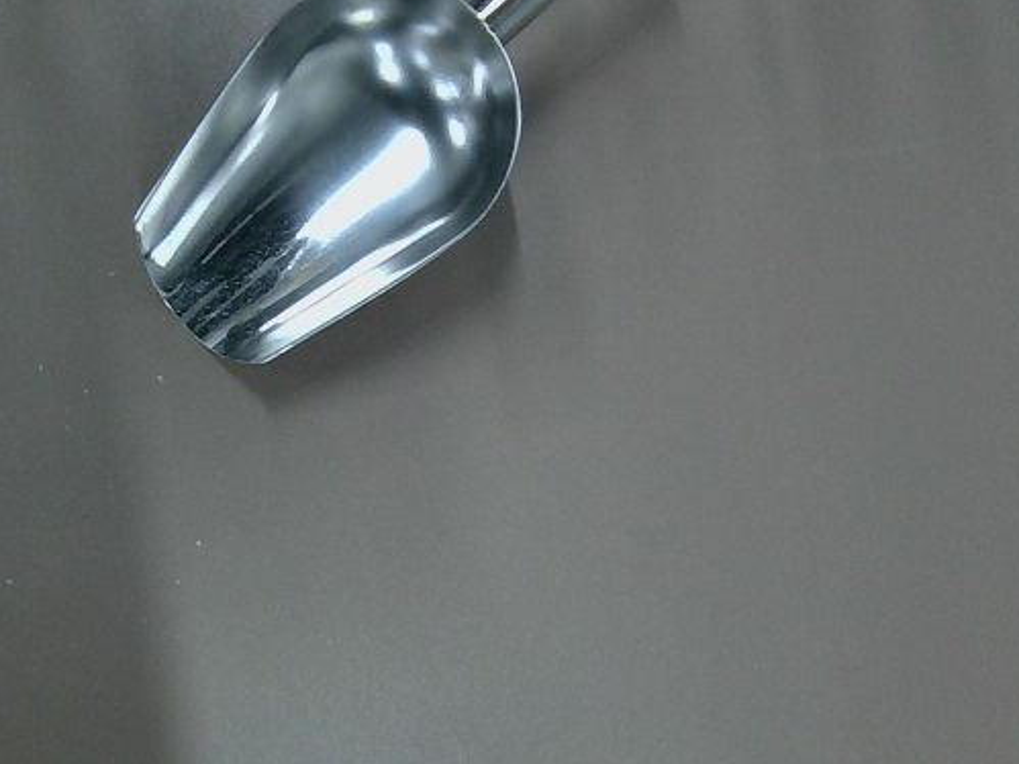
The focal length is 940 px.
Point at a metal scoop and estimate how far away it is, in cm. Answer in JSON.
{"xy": [340, 162], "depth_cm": 32.7}
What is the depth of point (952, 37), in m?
0.374
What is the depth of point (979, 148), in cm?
37.3
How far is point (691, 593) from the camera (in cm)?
36.4
